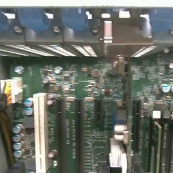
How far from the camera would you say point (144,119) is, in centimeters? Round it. 22 cm
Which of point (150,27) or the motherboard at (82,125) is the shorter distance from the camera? point (150,27)
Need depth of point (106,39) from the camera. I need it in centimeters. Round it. 11 cm
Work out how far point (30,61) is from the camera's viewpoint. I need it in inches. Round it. 9 in
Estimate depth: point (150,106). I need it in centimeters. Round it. 22 cm
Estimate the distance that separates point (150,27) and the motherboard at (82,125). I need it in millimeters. 142 mm
